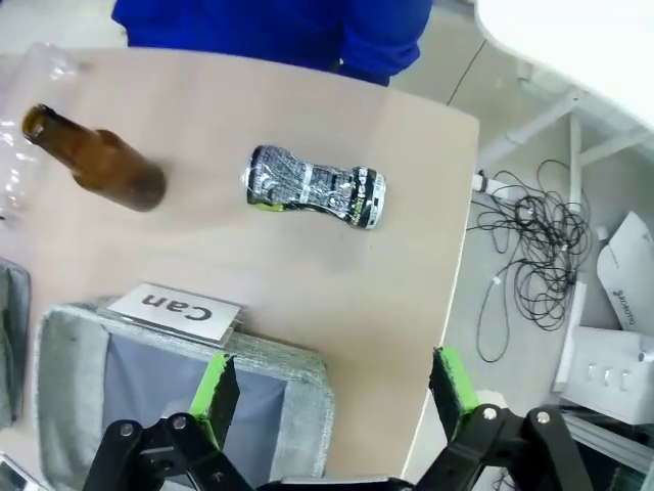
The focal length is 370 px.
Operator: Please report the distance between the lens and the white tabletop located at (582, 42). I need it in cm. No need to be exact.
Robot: 46
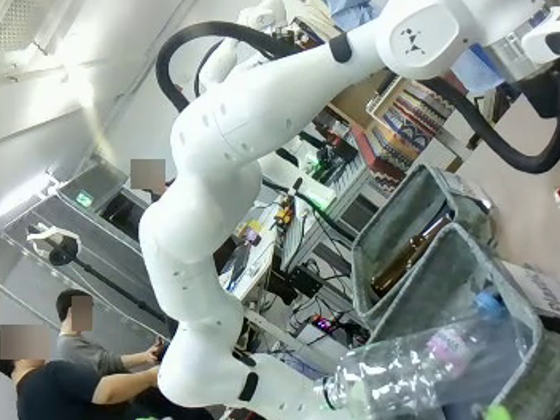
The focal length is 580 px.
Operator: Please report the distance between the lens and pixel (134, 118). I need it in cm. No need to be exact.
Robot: 525
